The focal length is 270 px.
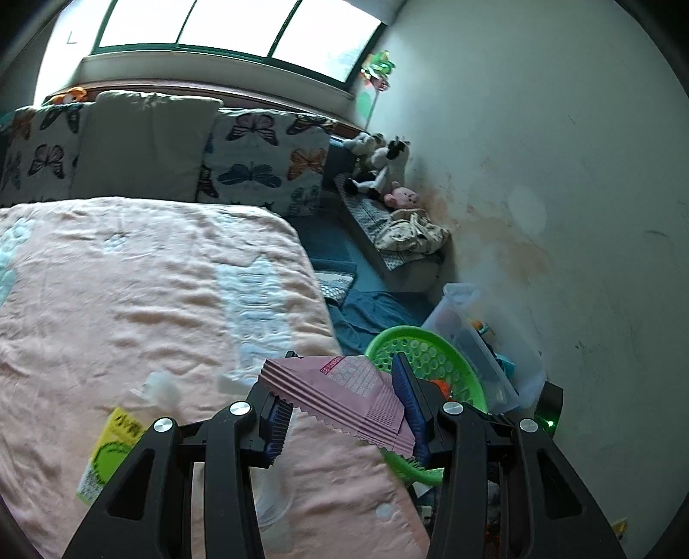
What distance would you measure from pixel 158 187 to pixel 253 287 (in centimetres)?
81.8

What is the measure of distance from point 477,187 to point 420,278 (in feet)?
1.54

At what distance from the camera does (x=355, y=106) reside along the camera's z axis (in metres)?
1.52

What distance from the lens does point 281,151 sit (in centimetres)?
98.3

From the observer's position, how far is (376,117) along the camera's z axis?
4.593 feet

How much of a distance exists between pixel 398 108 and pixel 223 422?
1656 mm

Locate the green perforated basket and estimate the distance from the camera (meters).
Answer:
[422,348], 0.468 meters

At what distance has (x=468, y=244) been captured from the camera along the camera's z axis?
100.3 centimetres

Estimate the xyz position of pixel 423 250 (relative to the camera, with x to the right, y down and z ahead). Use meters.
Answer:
(0.315, -0.165, 1.006)

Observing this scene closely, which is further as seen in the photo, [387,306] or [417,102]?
[417,102]

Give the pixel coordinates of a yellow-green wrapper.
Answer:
(110, 456)

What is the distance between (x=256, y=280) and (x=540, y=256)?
0.91 metres

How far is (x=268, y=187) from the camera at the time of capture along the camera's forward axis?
1.03m

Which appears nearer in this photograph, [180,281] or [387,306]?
[180,281]

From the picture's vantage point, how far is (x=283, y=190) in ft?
3.55

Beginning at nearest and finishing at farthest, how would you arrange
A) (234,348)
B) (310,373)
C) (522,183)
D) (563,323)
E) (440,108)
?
(310,373)
(234,348)
(563,323)
(522,183)
(440,108)

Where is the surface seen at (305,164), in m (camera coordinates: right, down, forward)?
(-0.171, -0.574, 1.080)

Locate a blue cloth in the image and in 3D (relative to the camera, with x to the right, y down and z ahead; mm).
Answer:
(374, 314), at (110, 76, 917)

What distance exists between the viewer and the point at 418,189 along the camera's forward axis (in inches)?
47.58

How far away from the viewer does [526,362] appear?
77.8 centimetres

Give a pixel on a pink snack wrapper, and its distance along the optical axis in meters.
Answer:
(344, 395), 0.088 meters

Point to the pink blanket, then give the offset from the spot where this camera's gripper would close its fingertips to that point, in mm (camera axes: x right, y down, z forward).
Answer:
(151, 279), offset (-260, -52, 161)
